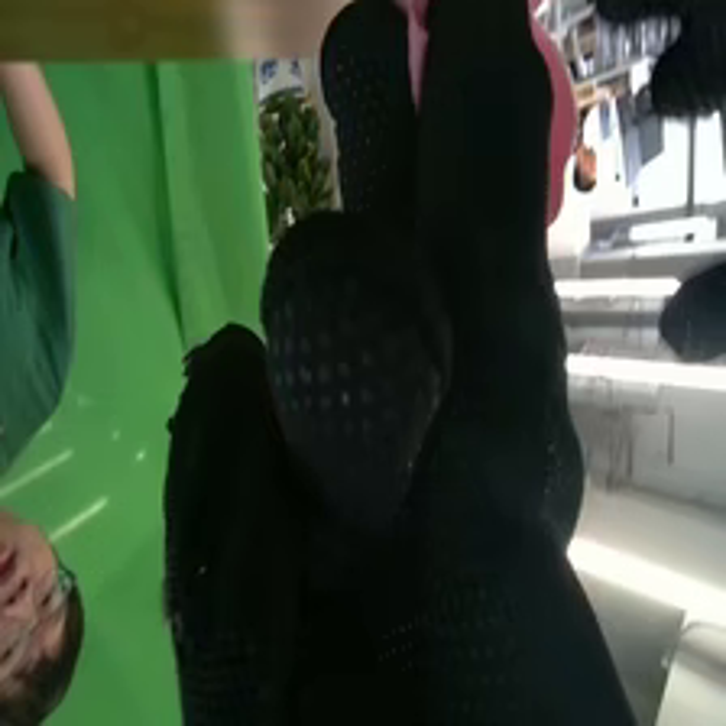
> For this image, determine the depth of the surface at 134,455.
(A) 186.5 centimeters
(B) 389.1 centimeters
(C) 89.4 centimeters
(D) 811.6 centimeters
C
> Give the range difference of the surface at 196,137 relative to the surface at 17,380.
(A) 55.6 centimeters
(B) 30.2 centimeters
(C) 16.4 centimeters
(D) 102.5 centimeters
B
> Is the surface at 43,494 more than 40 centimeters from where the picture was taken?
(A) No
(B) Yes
B
